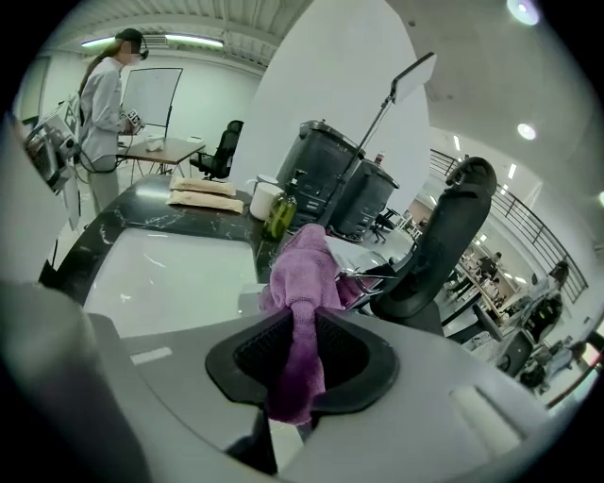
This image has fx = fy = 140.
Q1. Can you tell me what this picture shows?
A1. A fisheye view from a gripper shows a dark countertop with assorted items in a large, bright indoor space with desks, chairs and people.

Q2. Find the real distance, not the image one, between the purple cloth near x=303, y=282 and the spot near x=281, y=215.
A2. Approx. 24 centimetres.

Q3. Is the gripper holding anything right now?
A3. Yes, it is holding a purple cloth.

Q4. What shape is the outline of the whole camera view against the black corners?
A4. Roughly circular

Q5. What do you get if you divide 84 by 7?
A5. 12

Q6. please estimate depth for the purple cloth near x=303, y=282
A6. Approx. 11 centimetres.

